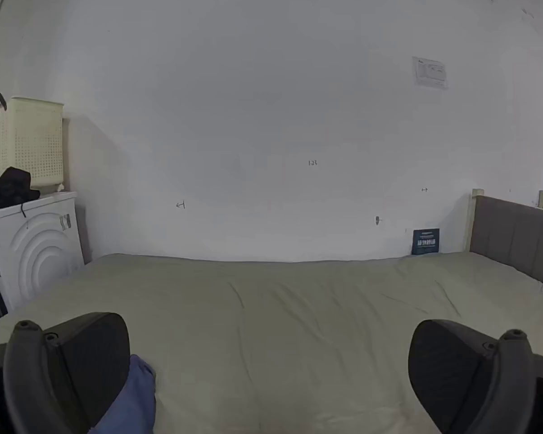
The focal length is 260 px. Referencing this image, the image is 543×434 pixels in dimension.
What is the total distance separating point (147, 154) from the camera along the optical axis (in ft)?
3.806

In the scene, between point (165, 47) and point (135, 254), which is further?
point (135, 254)

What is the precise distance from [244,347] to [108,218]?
1.090m

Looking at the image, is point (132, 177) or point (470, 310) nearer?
point (470, 310)

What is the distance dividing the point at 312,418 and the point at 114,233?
4.277 feet

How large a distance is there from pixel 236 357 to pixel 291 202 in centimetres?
78.0

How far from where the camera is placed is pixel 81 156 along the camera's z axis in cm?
116.2

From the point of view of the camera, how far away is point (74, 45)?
101.1 centimetres

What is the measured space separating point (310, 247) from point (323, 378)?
786mm

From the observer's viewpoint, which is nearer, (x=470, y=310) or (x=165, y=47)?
(x=470, y=310)

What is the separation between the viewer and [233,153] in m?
1.156

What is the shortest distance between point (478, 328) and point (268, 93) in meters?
1.228

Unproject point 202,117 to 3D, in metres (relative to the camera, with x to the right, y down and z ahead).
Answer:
(-0.330, -0.472, 1.123)

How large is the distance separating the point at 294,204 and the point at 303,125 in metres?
0.374

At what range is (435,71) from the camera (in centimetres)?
104.2

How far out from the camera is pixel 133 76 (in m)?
1.076

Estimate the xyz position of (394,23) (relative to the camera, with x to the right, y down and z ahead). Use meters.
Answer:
(0.661, -1.024, 0.994)

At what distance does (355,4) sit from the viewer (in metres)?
0.978

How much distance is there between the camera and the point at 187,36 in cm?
103.2

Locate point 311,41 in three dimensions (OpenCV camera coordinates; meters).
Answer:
(0.195, -0.849, 1.037)

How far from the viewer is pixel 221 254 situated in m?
1.250
